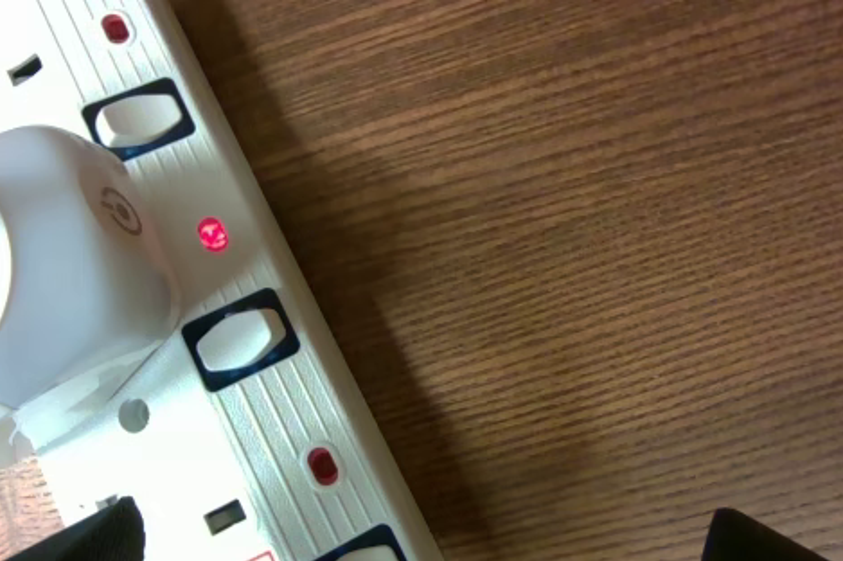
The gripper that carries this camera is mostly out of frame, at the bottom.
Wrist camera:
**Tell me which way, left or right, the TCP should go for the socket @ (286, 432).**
Left.

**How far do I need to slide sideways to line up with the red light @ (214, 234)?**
Left by 1.7 inches.

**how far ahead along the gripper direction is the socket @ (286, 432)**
Around 1.0 inches.

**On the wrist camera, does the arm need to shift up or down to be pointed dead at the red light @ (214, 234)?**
Up.

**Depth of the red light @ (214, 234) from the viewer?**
Around 4.8 inches.

